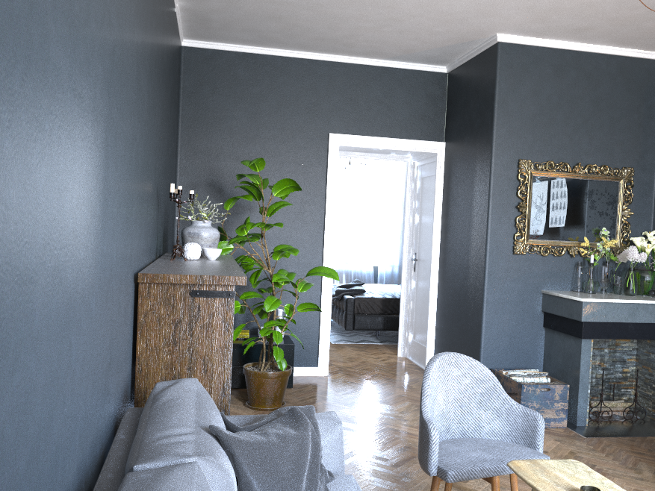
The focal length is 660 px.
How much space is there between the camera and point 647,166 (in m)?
5.53

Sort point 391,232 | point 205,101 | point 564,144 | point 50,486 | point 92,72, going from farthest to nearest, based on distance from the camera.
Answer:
point 391,232, point 205,101, point 564,144, point 92,72, point 50,486

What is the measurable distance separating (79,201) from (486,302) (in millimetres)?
4221

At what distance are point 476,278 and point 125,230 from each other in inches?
142

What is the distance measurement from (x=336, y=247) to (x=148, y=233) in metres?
7.51

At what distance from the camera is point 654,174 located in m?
5.55

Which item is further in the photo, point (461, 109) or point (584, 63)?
point (461, 109)

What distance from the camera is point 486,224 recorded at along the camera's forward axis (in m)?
5.32

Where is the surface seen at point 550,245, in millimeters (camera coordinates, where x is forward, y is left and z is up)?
(5367, -1822, -3)

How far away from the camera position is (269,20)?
17.2 feet

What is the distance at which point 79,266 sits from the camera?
1.61m

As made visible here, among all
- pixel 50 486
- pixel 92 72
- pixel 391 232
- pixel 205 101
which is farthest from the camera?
pixel 391 232

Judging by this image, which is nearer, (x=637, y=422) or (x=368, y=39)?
(x=637, y=422)

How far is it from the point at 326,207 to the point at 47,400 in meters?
4.92

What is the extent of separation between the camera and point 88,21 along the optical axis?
5.25 ft

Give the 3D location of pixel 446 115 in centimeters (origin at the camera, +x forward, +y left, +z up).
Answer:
(635, -115, 125)

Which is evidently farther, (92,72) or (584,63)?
(584,63)

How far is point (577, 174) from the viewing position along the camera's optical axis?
17.7 ft

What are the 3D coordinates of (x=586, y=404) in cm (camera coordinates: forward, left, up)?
(490, -195, -120)

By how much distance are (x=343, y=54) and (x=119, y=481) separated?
4.99 m

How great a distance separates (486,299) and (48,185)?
4.47m

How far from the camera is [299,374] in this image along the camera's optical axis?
6.19 m

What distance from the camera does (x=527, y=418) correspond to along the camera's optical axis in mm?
3115
